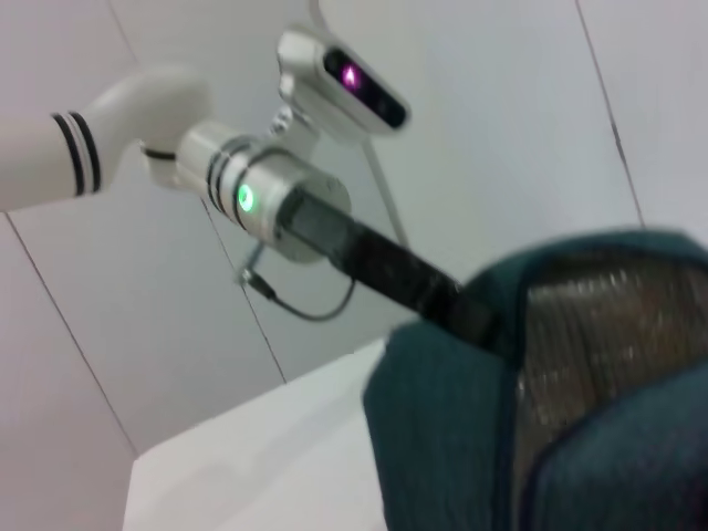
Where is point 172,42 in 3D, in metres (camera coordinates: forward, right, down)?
(1.261, -0.354, -0.421)

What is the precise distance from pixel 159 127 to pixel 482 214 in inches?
24.17

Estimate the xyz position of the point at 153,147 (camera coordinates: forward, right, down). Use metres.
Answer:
(0.470, -0.145, -0.084)

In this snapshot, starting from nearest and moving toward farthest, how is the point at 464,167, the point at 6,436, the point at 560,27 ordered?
the point at 560,27
the point at 464,167
the point at 6,436

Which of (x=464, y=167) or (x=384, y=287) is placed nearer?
(x=384, y=287)

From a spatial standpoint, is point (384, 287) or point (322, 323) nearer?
point (384, 287)

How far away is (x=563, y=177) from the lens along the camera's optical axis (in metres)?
0.765

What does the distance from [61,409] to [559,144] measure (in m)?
1.103

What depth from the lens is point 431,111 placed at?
3.281 feet

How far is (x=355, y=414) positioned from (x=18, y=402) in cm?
100.5

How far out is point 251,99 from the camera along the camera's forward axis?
1303mm

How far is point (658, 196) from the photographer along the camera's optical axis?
63.5 centimetres

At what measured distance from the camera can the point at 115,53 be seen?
1.252 metres

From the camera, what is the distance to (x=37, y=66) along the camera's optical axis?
1.234 meters

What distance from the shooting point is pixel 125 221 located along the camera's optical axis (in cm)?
128.0

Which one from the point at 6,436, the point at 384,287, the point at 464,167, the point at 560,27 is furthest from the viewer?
the point at 6,436

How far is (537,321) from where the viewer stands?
0.286 m

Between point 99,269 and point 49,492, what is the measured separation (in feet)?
1.599

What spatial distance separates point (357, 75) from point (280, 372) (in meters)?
1.063

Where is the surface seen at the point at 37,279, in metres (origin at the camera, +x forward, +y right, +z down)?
(1.290, -0.619, 0.022)

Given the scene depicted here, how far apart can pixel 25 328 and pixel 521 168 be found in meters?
0.997

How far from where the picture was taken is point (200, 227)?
4.261ft

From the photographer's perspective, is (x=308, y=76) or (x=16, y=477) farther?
(x=16, y=477)
